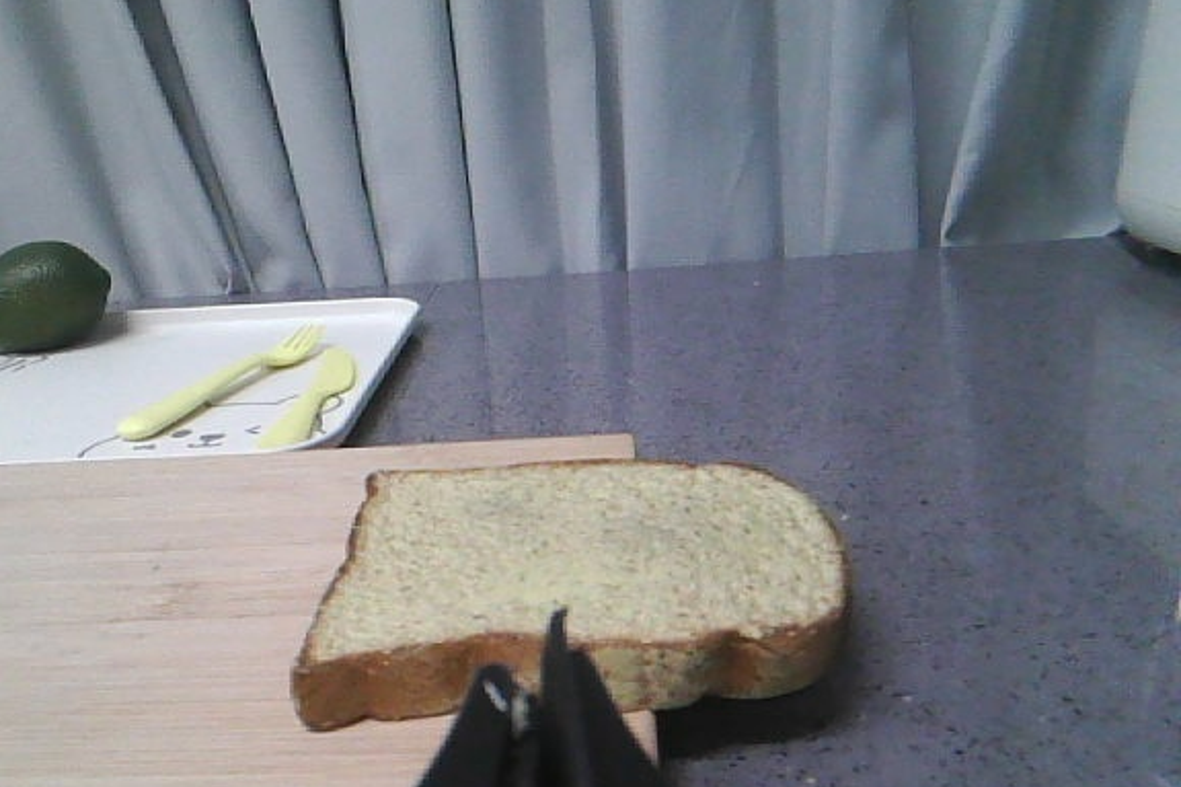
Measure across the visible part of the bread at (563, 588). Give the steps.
True span ≈ 13.7 cm
Endpoints: (322, 603), (846, 571)
Span in pixels = √((846 − 322)² + (603 − 571)²) = 525 px
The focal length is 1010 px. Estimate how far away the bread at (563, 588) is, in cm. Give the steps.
Distance from the camera = focal length × true span ÷ span in pixels = 1010 × 13.7 ÷ 525 = 26.4 cm
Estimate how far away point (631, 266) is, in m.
0.757
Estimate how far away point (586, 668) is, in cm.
10.1
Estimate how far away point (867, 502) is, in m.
0.370
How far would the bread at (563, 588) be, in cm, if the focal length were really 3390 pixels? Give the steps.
Distance from the camera = focal length × true span ÷ span in pixels = 3390 × 13.7 ÷ 525 = 88.5 cm
